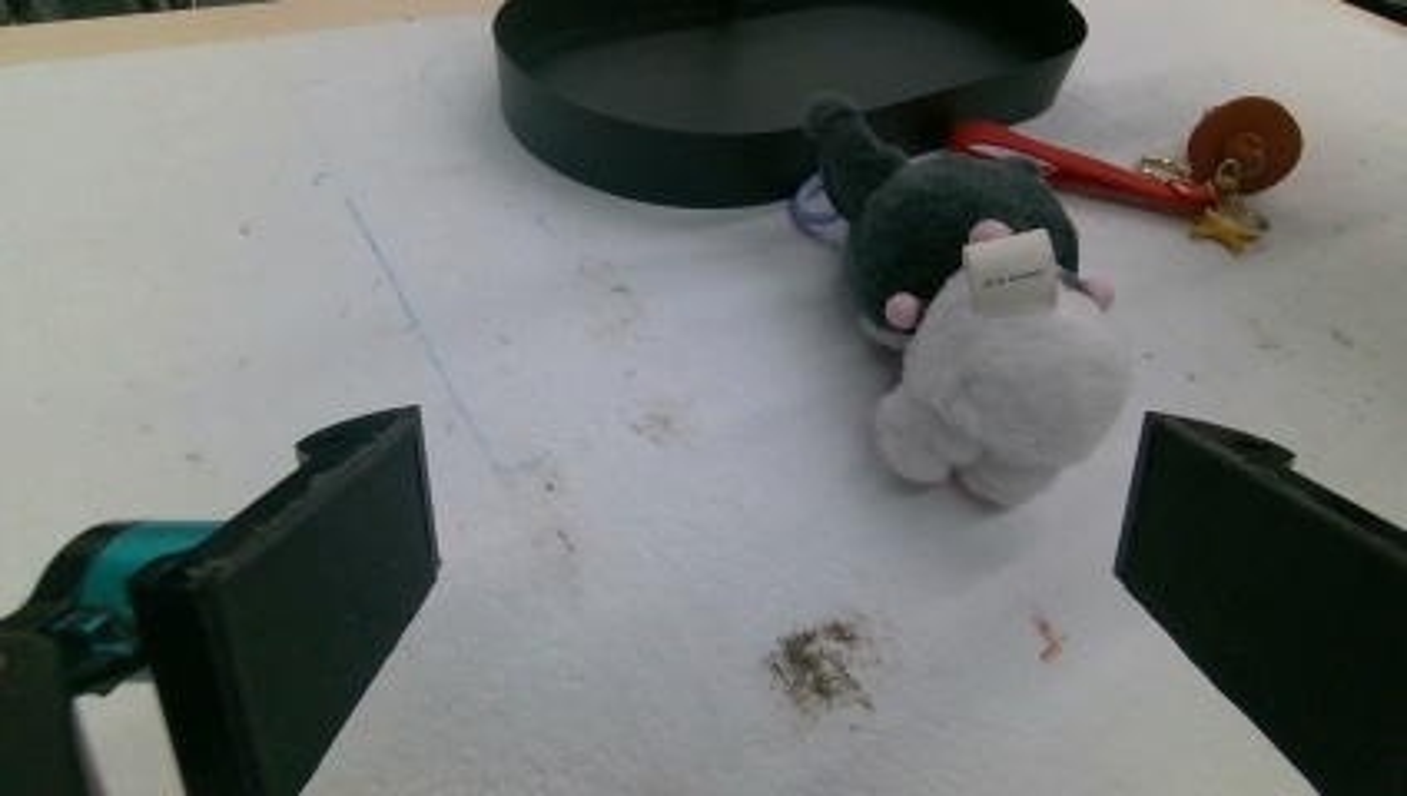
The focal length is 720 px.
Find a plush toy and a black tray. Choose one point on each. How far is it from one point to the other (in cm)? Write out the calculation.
Plush toy: at (1003, 406), depth ≈ 15.7 cm
Black tray: at (658, 91), depth ≈ 31.4 cm
Offset in the image plane ≈ 16.0 cm
Depth offset = 31.4 - 15.7 = 15.7 cm
Straight-line distance = √(offset in the image plane² + depth offset²) = √(16.0² + 15.7²) = 22.4 cm
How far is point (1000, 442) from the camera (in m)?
0.162
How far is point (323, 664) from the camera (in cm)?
6.7
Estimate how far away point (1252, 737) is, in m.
0.158
